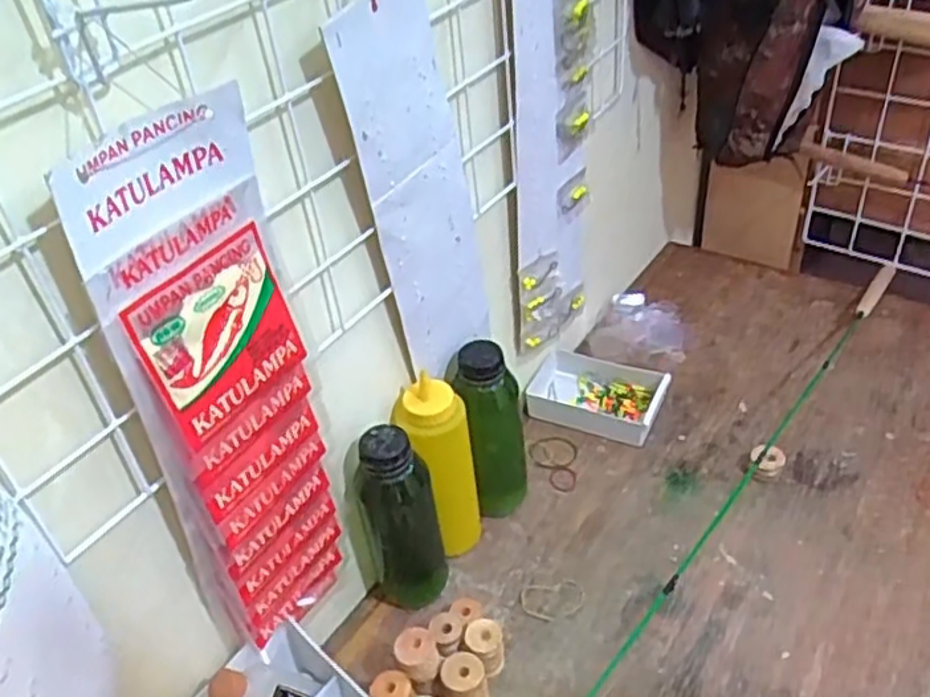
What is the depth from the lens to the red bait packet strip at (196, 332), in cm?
51.8
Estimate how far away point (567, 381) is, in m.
0.888
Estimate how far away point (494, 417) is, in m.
0.739
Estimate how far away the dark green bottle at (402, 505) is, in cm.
69.9
